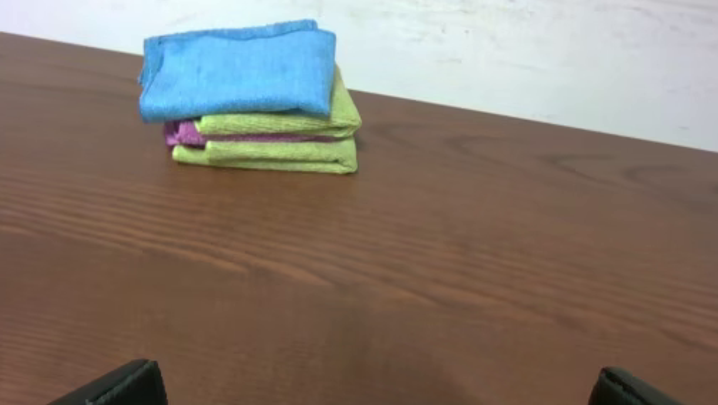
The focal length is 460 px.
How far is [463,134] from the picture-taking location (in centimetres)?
54.8

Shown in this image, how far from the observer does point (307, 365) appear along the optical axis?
0.274 meters

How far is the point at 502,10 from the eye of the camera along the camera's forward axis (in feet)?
1.873

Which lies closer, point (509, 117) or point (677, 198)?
point (677, 198)

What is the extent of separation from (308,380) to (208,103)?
245 millimetres

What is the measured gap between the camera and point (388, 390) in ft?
0.873

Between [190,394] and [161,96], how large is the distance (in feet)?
0.822

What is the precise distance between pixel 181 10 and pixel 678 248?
634 millimetres

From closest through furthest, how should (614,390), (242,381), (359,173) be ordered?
(614,390)
(242,381)
(359,173)

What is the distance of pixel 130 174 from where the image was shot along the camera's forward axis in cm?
41.2

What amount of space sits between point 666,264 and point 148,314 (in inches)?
16.22

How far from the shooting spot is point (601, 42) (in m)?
0.573

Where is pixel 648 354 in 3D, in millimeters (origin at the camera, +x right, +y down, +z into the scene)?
(200, 105, 306)

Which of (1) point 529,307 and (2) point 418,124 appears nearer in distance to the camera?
(1) point 529,307

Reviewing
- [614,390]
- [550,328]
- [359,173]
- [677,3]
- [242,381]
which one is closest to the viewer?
[614,390]

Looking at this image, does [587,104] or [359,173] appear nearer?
[359,173]

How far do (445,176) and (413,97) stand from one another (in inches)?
8.06

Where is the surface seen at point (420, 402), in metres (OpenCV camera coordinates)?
(0.036, 0.116, 0.261)

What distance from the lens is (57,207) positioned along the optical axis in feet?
1.202

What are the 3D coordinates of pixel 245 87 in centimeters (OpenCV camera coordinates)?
(-9.7, -9.8, 40.4)

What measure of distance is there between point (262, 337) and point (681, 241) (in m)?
0.387

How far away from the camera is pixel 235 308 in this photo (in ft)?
0.997

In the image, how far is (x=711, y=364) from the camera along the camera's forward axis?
0.995 ft
